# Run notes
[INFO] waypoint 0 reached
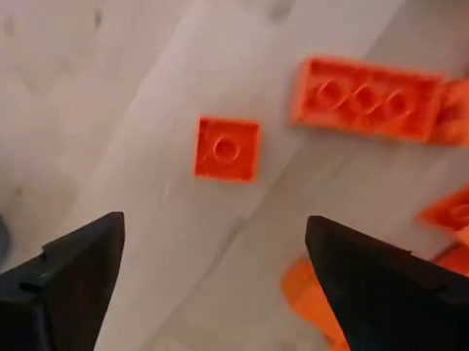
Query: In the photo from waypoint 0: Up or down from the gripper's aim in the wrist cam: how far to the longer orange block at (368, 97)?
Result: up 4.0 centimetres
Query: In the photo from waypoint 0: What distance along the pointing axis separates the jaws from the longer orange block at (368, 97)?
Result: about 5.8 centimetres
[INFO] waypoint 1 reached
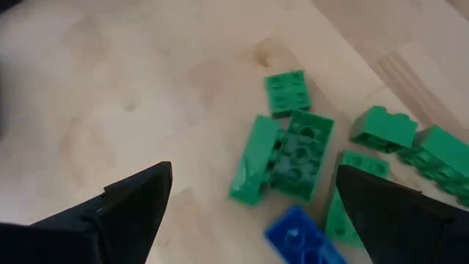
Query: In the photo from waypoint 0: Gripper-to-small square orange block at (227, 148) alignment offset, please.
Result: right 0.9 centimetres, then up 1.5 centimetres
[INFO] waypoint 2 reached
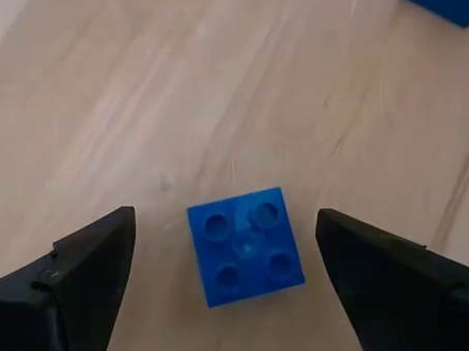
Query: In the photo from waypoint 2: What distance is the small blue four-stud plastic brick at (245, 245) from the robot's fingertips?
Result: about 0.9 centimetres
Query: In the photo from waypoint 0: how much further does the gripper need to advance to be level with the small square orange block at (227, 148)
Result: about 5.9 centimetres
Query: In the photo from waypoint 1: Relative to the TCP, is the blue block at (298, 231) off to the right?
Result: yes
